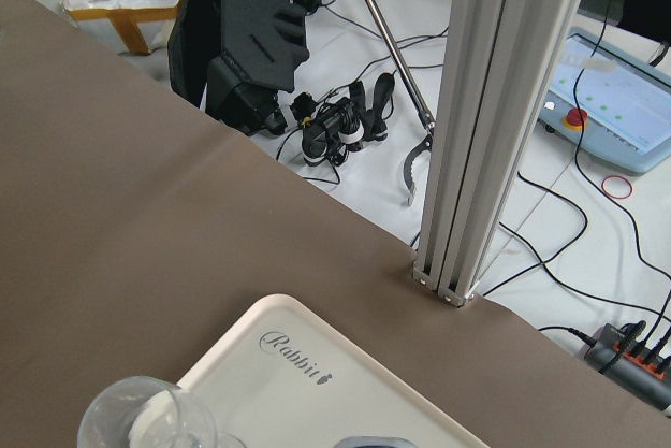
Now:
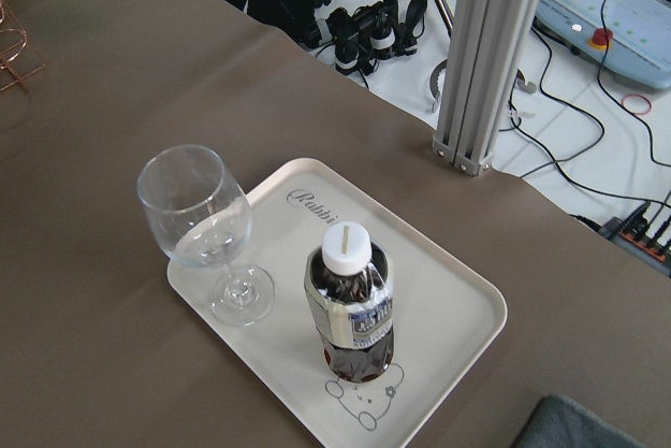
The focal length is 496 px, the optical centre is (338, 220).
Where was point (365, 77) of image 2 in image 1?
[336, 168]
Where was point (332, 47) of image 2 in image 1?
[298, 134]
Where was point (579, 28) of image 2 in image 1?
[552, 106]
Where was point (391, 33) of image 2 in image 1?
[359, 127]
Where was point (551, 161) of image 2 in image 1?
[536, 260]
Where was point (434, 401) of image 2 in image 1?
out of view
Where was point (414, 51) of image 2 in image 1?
[385, 135]
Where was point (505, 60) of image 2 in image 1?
[489, 221]
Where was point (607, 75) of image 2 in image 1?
[584, 155]
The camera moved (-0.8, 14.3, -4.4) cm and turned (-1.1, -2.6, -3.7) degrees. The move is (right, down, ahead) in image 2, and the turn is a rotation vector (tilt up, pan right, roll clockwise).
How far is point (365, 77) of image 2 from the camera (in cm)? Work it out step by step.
In image 1: (336, 168)
Lens distortion: small
With the camera's turn undone = (336, 168) rotated by (1.1, 2.6, 3.7) degrees = (362, 159)
Parallax in y = 159 − 77 = 82 px
Pixels from centre = 159 − 220 = -61 px
Depth = (focal length × move down − pixels from centre × move ahead) / parallax = (496 × 14.3 − (-61) × (-4.4)) / 82 = (7092.8 − 268.4) / 82 = 6824.4 / 82 = 83.2 cm
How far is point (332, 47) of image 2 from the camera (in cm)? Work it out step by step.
In image 1: (298, 134)
Lens distortion: small
With the camera's turn undone = (298, 134) rotated by (1.1, 2.6, 3.7) degrees = (326, 123)
Parallax in y = 123 − 47 = 76 px
Pixels from centre = 123 − 220 = -97 px
Depth = (focal length × move down − pixels from centre × move ahead) / parallax = (496 × 14.3 − (-97) × (-4.4)) / 76 = (7092.8 − 426.8) / 76 = 6666 / 76 = 87.7 cm
